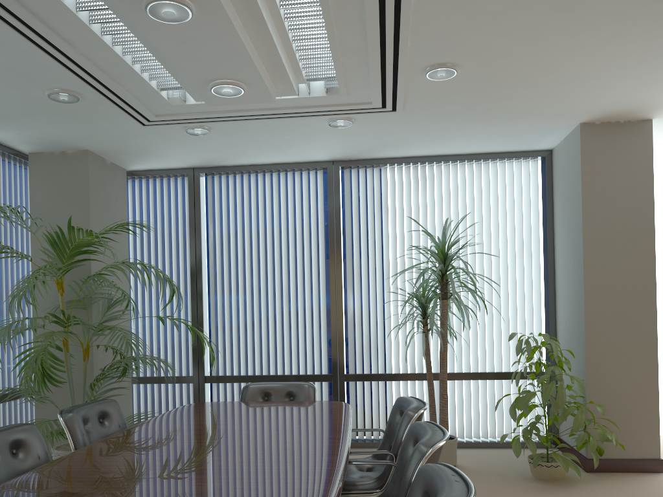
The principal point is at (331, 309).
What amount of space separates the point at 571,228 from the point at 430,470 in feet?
12.6

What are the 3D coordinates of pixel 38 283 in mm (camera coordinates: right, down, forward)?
(-2801, -250, 5459)

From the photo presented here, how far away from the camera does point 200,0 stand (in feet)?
8.29

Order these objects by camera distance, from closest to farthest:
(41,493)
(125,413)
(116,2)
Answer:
(41,493) < (116,2) < (125,413)

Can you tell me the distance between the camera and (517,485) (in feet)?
15.3

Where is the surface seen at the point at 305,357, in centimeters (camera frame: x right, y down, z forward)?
(-28, 53, 622)

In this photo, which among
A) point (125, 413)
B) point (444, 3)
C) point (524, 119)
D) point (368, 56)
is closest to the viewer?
point (444, 3)

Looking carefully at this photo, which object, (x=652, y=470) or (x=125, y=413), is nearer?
(x=652, y=470)

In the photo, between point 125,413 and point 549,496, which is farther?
point 125,413

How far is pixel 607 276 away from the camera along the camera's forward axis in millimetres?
4948

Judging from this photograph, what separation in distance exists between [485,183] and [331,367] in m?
2.54

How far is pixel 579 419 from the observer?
4.59m

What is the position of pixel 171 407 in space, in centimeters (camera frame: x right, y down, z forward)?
(-176, 109, 631)

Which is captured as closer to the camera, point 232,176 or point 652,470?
point 652,470

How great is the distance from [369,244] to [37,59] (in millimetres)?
3534

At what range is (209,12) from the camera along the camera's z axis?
2633mm

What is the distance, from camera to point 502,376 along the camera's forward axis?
5890 millimetres

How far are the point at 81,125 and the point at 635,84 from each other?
4294mm

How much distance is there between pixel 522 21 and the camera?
316 centimetres

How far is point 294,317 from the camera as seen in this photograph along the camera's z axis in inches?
243

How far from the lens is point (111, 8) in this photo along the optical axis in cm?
273

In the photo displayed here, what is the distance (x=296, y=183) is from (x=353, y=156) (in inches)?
28.5

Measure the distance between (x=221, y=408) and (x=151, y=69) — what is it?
2396 mm
